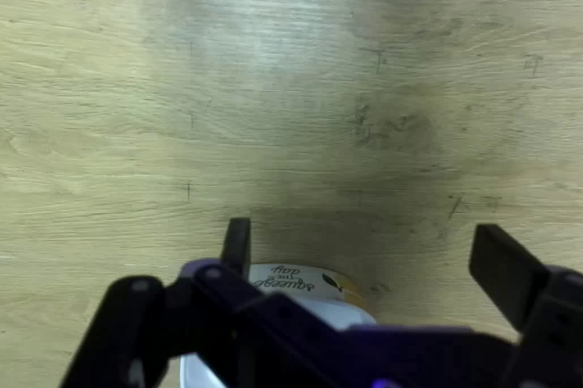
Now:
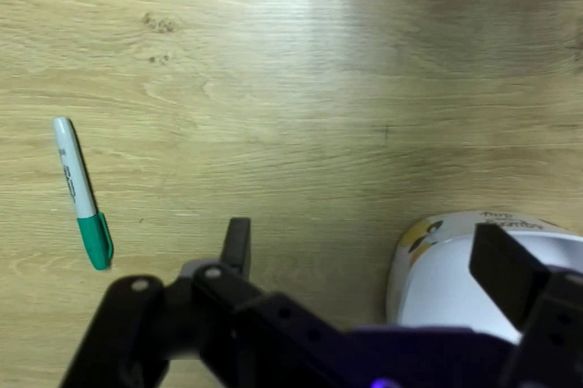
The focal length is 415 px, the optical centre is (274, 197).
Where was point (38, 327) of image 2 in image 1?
out of view
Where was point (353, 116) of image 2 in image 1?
[156, 174]
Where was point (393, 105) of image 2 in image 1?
[192, 166]
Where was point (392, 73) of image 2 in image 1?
[188, 137]
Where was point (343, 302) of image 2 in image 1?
hidden
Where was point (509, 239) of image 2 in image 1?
on the gripper
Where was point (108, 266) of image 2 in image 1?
out of view
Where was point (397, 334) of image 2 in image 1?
on the gripper
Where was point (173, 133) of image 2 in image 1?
out of view
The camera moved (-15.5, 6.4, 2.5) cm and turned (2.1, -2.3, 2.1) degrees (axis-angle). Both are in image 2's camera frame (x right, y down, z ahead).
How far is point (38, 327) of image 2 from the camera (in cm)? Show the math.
In image 1: out of view, so can't triangulate
Depth by eye ≈ 41.5 cm
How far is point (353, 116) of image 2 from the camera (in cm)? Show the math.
In image 1: (156, 174)
Lens distortion: small
Without the rotation = (156, 174) rotated by (-2.1, 2.3, -2.1) degrees = (173, 193)
Parallax in x = 173 − 353 = -180 px
Pixels from centre = 173 − 274 = -101 px
Depth = (focal length × move right − pixels from centre × move ahead) / parallax = (415 × (-15.5) − (-101) × 2.5) / (-180) = (-6432.5 − (-252.5)) / (-180) = -6180 / (-180) = 34.3 cm
